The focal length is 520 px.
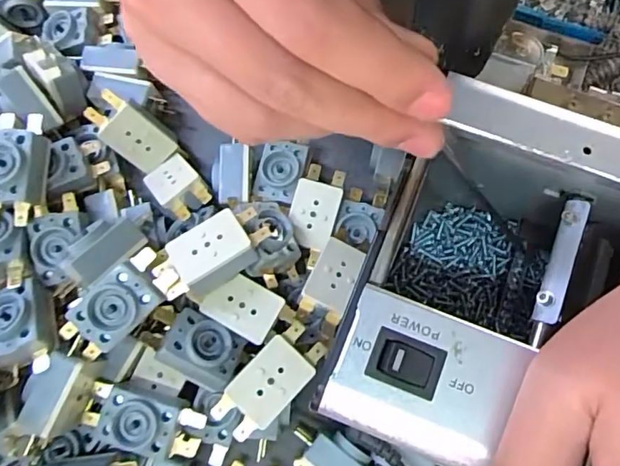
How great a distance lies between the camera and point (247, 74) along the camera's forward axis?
0.139 m

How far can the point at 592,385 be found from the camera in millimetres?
126

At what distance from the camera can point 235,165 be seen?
0.305 m

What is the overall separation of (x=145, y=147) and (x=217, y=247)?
94mm

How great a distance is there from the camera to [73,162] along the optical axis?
0.967 ft

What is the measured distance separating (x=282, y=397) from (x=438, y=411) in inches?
4.49

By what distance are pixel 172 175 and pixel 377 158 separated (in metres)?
0.120

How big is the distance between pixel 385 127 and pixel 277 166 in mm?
164

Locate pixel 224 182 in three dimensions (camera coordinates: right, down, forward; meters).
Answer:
(-0.049, -0.029, 0.303)

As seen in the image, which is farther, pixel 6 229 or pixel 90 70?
pixel 90 70

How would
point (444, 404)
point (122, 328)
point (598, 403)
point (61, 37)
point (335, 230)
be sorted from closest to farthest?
point (598, 403)
point (444, 404)
point (122, 328)
point (335, 230)
point (61, 37)

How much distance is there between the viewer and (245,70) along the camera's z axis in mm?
138

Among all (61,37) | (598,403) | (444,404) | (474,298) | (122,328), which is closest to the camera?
(598,403)

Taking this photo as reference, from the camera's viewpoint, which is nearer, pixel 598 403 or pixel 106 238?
pixel 598 403

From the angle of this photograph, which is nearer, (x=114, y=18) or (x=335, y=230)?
(x=335, y=230)

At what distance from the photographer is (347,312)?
162mm

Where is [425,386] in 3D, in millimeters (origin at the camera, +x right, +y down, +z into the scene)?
(35, 46, 154)

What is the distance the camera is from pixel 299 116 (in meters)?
0.145

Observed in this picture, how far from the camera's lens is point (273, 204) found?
29.5 cm

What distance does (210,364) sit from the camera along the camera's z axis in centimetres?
26.1

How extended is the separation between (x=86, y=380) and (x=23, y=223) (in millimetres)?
87

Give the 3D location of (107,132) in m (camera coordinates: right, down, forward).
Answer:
(-0.116, -0.058, 0.303)

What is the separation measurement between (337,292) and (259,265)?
4.4cm
